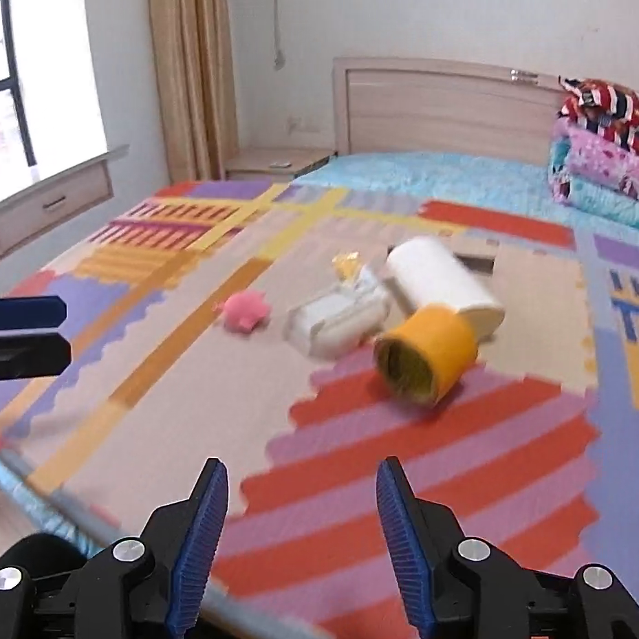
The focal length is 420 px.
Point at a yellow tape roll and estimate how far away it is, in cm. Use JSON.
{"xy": [426, 353], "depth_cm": 21.3}
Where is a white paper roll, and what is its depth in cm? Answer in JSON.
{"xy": [422, 267], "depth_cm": 29.7}
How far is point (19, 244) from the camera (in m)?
1.262
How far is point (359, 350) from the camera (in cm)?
28.4
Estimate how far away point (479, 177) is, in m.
1.444
